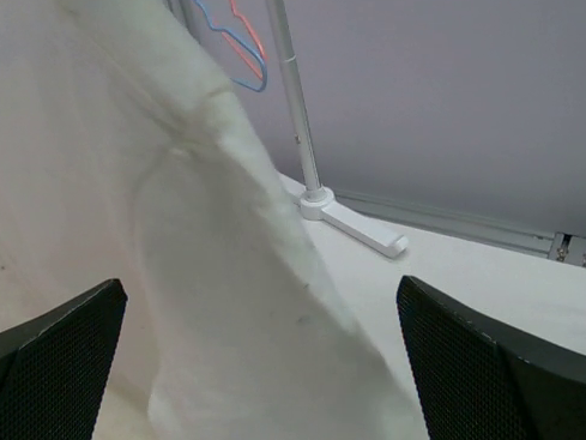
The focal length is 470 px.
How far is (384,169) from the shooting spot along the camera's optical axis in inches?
31.57

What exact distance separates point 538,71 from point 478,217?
0.223m

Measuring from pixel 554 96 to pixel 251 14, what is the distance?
46.2 centimetres

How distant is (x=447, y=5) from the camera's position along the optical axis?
60.2 centimetres

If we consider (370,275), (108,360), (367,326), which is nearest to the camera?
(108,360)

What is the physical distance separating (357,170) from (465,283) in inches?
12.15

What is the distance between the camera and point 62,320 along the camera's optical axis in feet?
0.347

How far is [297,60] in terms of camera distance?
0.769 metres

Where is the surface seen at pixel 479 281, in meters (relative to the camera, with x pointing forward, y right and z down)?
(0.591, 0.231, 0.076)

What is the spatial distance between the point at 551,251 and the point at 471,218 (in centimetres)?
12.2

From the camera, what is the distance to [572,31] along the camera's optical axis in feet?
1.797

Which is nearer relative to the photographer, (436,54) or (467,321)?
(467,321)

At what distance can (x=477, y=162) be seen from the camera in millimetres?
701

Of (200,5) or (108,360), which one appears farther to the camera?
(200,5)

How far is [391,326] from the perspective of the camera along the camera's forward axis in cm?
55.7

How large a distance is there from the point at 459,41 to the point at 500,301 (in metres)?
0.332

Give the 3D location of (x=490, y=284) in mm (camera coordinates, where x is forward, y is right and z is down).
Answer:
(584, 241, 80)

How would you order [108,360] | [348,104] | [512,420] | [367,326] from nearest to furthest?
1. [512,420]
2. [108,360]
3. [367,326]
4. [348,104]

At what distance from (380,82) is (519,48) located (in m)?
0.191

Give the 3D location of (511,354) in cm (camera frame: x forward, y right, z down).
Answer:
(8.8, 4.0, 2.5)

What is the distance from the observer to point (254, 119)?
0.901 meters

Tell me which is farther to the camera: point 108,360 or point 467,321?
point 108,360

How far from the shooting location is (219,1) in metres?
0.787
